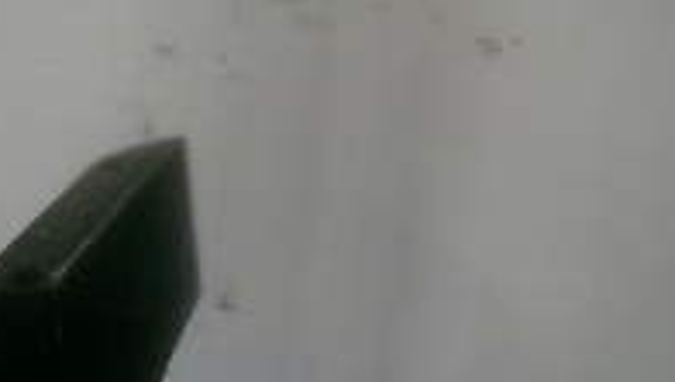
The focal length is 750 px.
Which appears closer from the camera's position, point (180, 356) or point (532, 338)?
point (532, 338)

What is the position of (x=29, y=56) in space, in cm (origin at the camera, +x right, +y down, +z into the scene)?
(-12.3, -5.4, 30.4)

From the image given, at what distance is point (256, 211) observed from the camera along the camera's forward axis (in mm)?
296

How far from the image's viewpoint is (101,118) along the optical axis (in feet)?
0.992

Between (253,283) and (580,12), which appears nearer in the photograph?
(580,12)

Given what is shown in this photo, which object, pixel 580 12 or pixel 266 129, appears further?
pixel 266 129

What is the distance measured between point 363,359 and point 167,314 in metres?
0.209

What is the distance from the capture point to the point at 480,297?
0.285m

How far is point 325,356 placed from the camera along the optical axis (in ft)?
0.981

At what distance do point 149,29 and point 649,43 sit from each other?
188mm

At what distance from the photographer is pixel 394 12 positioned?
0.276 metres

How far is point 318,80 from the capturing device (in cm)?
28.5

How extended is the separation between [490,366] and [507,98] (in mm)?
103

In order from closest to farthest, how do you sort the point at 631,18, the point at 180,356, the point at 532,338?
1. the point at 631,18
2. the point at 532,338
3. the point at 180,356

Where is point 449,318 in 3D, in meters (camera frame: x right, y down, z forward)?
(0.043, 0.049, 0.288)

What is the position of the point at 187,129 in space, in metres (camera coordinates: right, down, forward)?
(-0.058, -0.025, 0.296)

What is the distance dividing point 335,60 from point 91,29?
0.099m

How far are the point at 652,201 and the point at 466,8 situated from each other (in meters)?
0.099

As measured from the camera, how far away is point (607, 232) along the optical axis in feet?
0.897

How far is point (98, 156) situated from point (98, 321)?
0.782 ft

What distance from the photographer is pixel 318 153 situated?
11.36 inches

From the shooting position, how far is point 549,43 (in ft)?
0.879

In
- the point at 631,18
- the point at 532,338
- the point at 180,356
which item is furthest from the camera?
the point at 180,356
